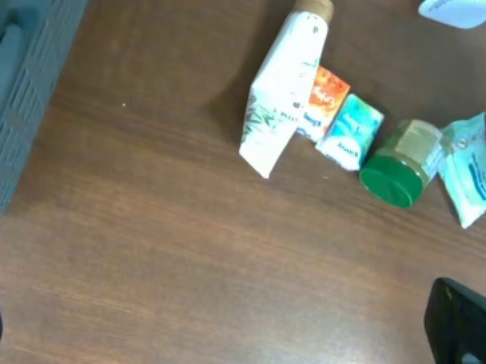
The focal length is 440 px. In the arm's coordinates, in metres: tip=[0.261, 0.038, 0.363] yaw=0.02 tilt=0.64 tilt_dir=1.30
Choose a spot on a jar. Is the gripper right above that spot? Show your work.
Jar: at (399, 171)
Going straight down, the gripper lands at: (141, 237)
Gap right in the image ~ 0.264 m
Gap up in the image ~ 0.071 m
Image right, in the arm's axes = (cos(yaw), sin(yaw)) = (cos(0.02), sin(0.02)) = (1.000, 0.020)
Image up, in the arm's axes = (-sin(yaw), cos(yaw)) = (-0.020, 1.000)
Move = gap right * image right + gap up * image up = 0.264 * (1.000, 0.020) + 0.071 * (-0.020, 1.000) = (0.263, 0.076) m
New position = tip + move = (0.261, 0.038) + (0.263, 0.076) = (0.524, 0.114) m
Length of the move = sqrt(0.263**2 + 0.076**2) = 0.274 m
Lined up (within 0.02 m)? 0.274 >= 0.02, so no
